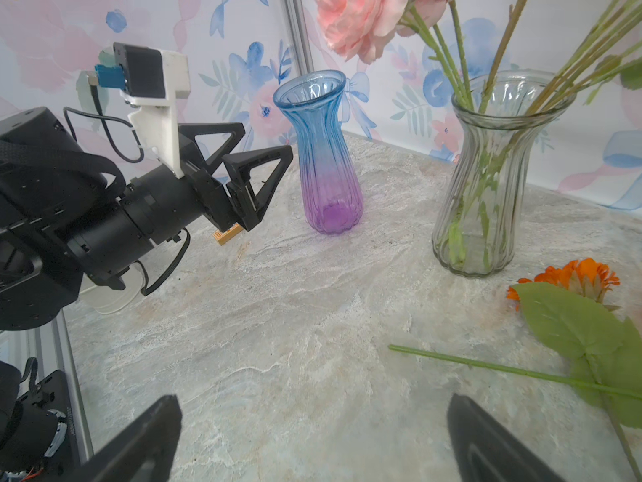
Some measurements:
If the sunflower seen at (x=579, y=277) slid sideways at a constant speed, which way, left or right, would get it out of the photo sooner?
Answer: Right
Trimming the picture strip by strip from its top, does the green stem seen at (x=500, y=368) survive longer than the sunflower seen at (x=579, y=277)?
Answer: Yes
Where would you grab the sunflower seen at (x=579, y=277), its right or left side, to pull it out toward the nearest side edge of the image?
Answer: Right
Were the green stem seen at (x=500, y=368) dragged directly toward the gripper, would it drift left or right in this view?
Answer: Left
